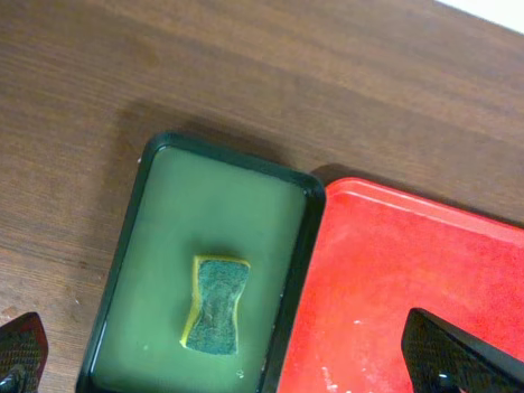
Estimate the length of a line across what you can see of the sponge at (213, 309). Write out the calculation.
Real size: about 9.4 cm
Edges: (207, 353), (222, 257)
Apparent size = sqrt((222 - 207)^2 + (353 - 257)^2) = 97 px
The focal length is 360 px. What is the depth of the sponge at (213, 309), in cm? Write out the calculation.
Depth = focal length * real size / apparent size = 360 * 9.4 / 97 = 34.9 cm
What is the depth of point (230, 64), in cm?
40.7
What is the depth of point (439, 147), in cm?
44.5
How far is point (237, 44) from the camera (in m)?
0.410
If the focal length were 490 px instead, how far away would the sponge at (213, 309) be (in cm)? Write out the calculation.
Depth = focal length * real size / apparent size = 490 * 9.4 / 97 = 47.5 cm
